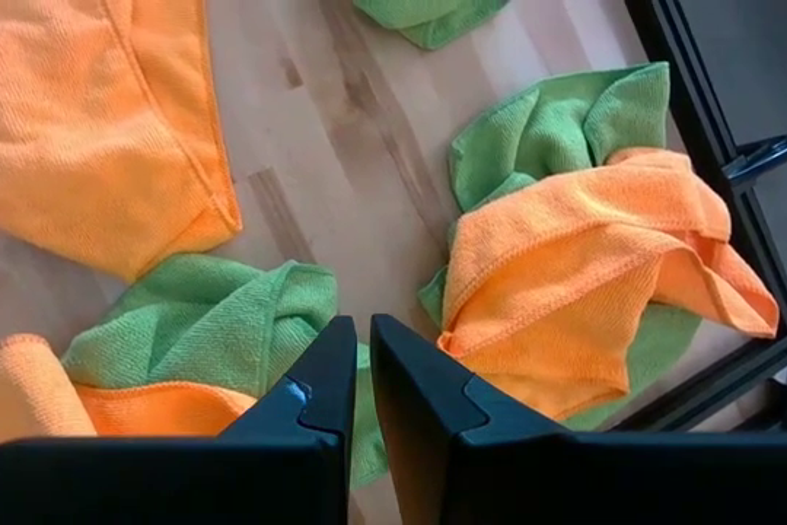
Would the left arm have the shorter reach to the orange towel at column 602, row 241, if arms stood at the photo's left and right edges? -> no
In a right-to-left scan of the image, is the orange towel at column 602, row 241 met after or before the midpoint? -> before
